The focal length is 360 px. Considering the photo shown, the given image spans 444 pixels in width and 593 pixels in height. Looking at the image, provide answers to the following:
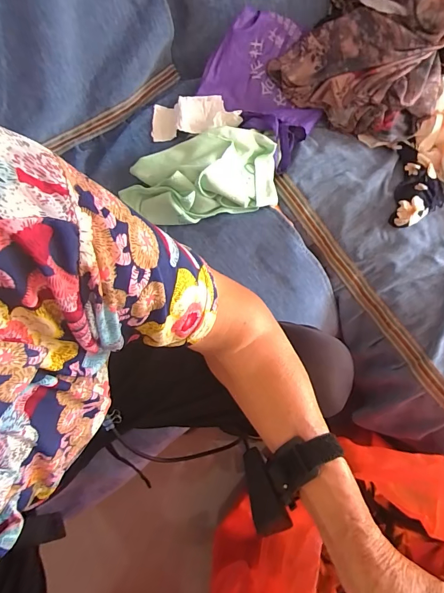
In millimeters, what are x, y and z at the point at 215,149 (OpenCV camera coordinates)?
(-10, -227, 561)

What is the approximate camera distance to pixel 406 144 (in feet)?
1.987

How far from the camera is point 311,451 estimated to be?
1.021ft

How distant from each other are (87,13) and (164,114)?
0.178 metres

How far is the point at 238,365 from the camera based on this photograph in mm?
355

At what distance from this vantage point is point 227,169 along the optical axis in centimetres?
53.2

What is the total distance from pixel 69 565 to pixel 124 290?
0.796m

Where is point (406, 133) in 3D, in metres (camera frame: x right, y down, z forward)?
(0.309, -0.272, 0.605)

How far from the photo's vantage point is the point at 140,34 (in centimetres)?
60.5

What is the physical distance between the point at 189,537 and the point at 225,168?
1.202 meters

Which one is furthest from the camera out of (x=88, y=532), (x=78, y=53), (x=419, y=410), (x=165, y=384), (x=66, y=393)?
(x=88, y=532)

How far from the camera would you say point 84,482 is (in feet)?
1.820

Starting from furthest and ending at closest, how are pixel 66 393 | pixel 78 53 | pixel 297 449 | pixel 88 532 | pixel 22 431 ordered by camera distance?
pixel 88 532 → pixel 78 53 → pixel 297 449 → pixel 66 393 → pixel 22 431

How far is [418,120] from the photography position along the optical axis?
586 millimetres

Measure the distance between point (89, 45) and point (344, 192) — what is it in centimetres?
47.5

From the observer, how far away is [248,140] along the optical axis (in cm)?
57.4

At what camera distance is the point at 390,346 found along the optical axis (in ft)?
1.722

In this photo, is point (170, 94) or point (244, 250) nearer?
point (244, 250)

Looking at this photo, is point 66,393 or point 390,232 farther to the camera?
point 390,232

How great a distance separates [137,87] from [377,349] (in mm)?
588

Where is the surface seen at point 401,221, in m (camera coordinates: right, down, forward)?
(0.269, -0.112, 0.545)

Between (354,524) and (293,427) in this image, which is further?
(293,427)

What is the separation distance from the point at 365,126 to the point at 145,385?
54.7 cm
